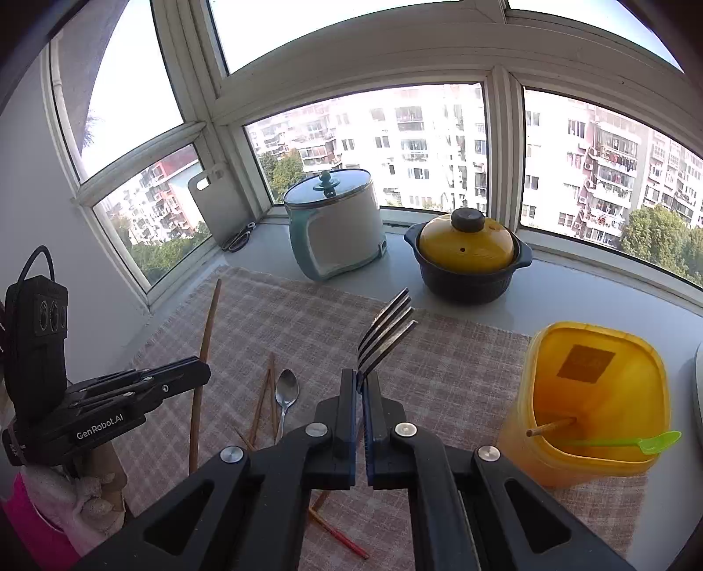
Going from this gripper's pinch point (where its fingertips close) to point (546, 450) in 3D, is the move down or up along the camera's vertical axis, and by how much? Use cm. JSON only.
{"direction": "down", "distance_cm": 4.9}

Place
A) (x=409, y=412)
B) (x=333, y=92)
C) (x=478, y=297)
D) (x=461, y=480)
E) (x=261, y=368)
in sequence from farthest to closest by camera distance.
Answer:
1. (x=333, y=92)
2. (x=261, y=368)
3. (x=478, y=297)
4. (x=409, y=412)
5. (x=461, y=480)

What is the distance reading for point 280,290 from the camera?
1.661ft

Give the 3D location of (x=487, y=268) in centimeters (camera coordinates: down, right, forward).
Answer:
(-4.9, 17.5, 32.4)

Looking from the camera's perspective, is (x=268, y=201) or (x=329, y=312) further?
(x=268, y=201)

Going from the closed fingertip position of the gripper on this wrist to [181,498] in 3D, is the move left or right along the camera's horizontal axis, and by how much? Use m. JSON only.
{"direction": "left", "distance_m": 0.044}

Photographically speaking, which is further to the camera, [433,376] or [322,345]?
[322,345]

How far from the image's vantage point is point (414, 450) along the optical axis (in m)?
0.067

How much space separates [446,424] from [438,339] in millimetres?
122

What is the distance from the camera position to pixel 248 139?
63.4 cm

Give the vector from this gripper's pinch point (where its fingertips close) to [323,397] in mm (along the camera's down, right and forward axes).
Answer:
(80, -40, 198)

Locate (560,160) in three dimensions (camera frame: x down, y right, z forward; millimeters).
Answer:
(-258, 364, 320)

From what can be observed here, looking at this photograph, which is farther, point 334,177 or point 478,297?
point 334,177

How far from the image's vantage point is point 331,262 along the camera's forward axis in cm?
47.0

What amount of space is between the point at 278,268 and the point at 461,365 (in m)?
0.423

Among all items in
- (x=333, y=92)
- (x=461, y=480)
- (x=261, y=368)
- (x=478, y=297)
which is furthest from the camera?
(x=333, y=92)

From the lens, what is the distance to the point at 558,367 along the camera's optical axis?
0.196 m

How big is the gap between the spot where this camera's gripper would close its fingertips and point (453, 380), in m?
0.222

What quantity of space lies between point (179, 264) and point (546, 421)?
2.883 feet

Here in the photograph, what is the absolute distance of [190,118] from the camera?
20.63 inches

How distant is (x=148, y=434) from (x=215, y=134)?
2.479ft

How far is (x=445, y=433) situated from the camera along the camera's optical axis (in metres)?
0.263

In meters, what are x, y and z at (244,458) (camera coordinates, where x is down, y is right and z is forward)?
(0.043, -0.031, 0.063)

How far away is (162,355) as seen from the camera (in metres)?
0.452

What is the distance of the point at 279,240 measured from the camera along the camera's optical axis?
2.197 feet

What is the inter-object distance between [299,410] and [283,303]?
0.706 feet

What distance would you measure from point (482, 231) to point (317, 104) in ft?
1.498
